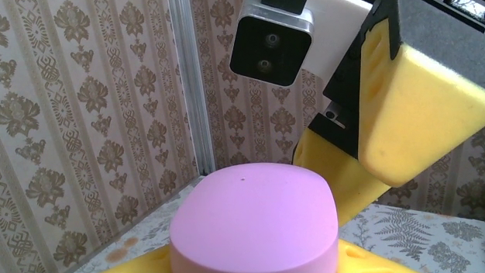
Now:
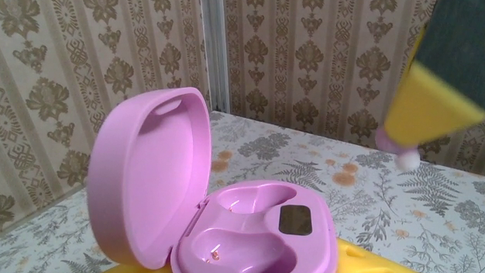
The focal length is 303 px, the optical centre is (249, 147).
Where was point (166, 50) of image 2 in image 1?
[152, 127]
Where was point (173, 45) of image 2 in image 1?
[159, 121]
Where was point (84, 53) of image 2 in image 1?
[79, 141]
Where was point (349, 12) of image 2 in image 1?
[312, 82]
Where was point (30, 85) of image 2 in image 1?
[30, 176]
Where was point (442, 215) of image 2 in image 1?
[417, 259]
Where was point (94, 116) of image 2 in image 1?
[88, 196]
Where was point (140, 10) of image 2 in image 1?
[128, 96]
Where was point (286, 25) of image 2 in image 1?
[259, 95]
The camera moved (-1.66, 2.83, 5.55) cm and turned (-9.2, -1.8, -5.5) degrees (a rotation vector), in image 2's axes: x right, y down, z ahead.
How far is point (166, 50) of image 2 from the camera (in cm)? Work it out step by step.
Match in image 1: (152, 127)
Lens distortion: small
With the camera's turn undone = (152, 127) rotated by (9.2, 1.8, 5.5) degrees = (165, 69)
Disparity in y = 69 − 50 = 19 px
Pixels from centre = 69 − 147 = -78 px
Depth = (focal length × move down − pixels from centre × move ahead) ÷ disparity = (303 × 2.83 − (-78) × 5.55) ÷ 19 = (857.49 − (-432.9)) ÷ 19 = 1290.39 ÷ 19 = 67.9 cm
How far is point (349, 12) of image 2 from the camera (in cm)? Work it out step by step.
Match in image 1: (312, 82)
Lens distortion: small
With the camera's turn undone = (312, 82) rotated by (9.2, 1.8, 5.5) degrees = (334, 36)
Disparity in y = 36 − 12 = 24 px
Pixels from centre = 36 − 147 = -111 px
Depth = (focal length × move down − pixels from centre × move ahead) ÷ disparity = (303 × 2.83 − (-111) × 5.55) ÷ 24 = (857.49 − (-616.05)) ÷ 24 = 1473.54 ÷ 24 = 61.4 cm
